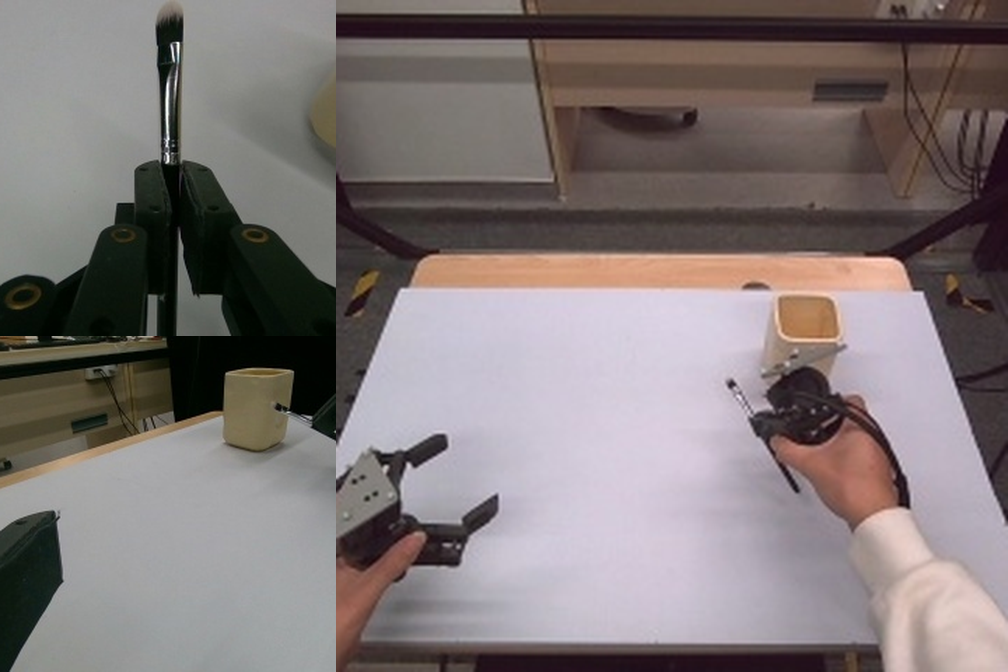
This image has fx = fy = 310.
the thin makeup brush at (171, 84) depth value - 96 mm
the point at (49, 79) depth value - 195 mm
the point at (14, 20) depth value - 212 mm
